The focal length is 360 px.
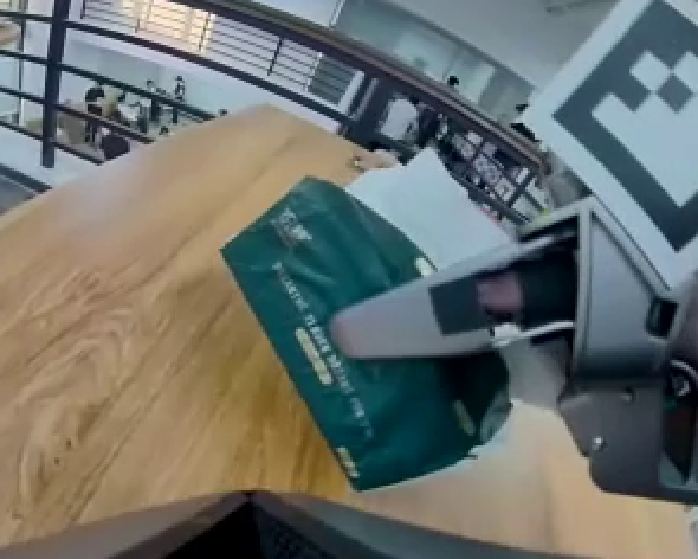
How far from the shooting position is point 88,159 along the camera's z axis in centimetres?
139.2

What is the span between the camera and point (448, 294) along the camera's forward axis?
0.14 metres

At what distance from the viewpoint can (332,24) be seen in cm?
521.2

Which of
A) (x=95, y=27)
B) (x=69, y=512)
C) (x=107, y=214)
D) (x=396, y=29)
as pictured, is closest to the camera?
(x=69, y=512)

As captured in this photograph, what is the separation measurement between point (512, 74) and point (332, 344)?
6.84 metres

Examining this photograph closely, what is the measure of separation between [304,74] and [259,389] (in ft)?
20.09

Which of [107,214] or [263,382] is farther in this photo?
[107,214]

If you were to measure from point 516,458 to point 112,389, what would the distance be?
0.34 m

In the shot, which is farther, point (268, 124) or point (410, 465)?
point (268, 124)

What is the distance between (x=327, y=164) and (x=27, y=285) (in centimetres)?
56.1

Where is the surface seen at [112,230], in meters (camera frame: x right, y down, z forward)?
(-0.194, -0.046, 0.255)

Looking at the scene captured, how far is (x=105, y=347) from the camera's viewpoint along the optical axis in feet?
0.59

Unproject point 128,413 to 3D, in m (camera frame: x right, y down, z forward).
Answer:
(-0.117, 0.073, 0.159)

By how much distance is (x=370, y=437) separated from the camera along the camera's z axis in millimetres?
159

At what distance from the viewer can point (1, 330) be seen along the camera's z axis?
14.4 cm

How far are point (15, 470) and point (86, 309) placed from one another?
0.373 feet

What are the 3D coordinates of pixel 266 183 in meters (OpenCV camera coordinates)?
(-0.107, -0.132, 0.469)

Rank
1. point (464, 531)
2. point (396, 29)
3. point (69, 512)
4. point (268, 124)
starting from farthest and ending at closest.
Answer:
point (396, 29)
point (268, 124)
point (464, 531)
point (69, 512)

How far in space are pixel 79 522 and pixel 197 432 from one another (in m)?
0.08

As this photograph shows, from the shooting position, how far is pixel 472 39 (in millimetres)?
5243

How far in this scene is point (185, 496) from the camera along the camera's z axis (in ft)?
0.47

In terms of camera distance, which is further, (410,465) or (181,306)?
(181,306)

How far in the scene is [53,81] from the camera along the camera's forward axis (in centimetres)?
105.8
